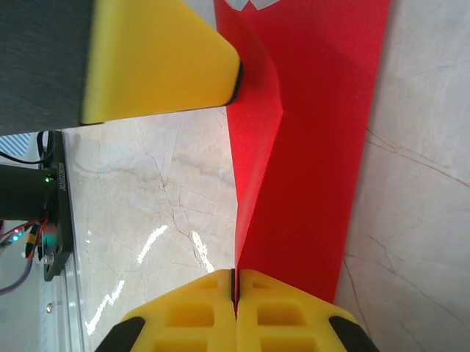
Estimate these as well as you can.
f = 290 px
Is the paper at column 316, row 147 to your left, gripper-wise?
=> no
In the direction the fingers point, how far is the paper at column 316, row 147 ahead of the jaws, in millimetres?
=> 24 mm in the pointing direction.
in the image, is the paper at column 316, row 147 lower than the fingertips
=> No.
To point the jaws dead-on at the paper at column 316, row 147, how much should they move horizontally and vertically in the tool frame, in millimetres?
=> Shift 27 mm to the right and 39 mm up.
